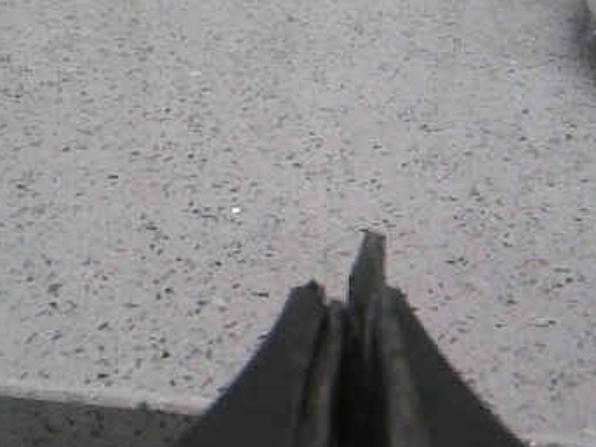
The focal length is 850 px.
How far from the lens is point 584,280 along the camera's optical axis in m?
0.221

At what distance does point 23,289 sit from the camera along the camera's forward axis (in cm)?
21.0

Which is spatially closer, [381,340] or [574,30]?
[381,340]

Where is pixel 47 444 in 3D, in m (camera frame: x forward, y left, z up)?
(0.191, 0.053, -0.046)

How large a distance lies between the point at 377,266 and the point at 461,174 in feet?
0.466

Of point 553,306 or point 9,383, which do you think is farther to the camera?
point 553,306

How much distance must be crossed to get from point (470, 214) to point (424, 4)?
0.165 m

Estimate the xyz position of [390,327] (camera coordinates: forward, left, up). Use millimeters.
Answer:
(106, -11, -13)

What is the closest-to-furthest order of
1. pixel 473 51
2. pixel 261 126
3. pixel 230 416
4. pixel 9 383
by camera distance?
pixel 230 416 → pixel 9 383 → pixel 261 126 → pixel 473 51

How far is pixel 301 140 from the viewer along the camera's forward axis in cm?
27.3

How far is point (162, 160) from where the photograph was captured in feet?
0.848

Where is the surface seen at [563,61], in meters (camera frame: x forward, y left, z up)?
(0.334, -0.107, 0.065)

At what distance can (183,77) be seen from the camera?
1.000 feet

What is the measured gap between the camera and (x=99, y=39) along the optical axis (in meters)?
0.327

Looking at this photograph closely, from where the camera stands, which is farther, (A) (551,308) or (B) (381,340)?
(A) (551,308)

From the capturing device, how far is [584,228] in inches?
9.43

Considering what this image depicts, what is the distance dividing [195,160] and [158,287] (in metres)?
0.058

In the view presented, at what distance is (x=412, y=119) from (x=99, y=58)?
4.59 inches

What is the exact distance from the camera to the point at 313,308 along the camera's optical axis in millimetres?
117

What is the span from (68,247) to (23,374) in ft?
0.142

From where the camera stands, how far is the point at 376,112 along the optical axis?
29.1 cm

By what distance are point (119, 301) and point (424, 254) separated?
0.259ft

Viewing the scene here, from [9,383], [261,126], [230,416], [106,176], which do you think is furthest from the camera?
[261,126]
